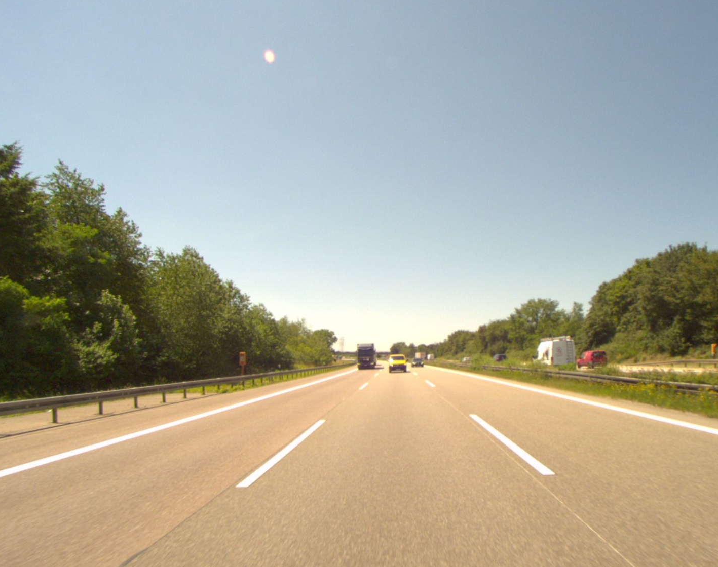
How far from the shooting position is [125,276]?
104ft

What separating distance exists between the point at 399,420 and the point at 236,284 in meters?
36.9

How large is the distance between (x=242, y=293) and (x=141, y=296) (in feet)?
43.9

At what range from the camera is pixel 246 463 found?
287 inches

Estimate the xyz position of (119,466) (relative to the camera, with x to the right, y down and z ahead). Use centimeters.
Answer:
(-398, 309, 769)

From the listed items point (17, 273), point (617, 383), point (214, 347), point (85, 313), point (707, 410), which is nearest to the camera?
point (707, 410)

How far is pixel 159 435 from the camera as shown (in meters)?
10.9

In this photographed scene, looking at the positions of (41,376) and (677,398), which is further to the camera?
(41,376)

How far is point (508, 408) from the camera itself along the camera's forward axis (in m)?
13.0

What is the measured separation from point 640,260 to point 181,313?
6303 cm

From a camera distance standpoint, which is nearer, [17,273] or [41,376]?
[41,376]

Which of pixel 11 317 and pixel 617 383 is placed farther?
pixel 11 317

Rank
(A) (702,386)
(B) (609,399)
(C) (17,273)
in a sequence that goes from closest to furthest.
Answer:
(A) (702,386), (B) (609,399), (C) (17,273)

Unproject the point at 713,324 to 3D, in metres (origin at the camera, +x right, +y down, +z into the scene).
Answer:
(34.93, 3.95, 42.40)

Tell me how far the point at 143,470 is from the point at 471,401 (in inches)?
437

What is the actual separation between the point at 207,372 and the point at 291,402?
1930cm

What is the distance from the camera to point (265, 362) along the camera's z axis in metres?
52.0

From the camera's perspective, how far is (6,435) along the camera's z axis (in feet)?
39.1

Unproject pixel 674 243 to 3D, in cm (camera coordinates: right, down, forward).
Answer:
(3593, -448, 5094)

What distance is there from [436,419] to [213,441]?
211 inches

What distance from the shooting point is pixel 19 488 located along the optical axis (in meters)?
6.55

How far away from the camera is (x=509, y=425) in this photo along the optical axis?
9868mm

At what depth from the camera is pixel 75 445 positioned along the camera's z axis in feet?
32.9
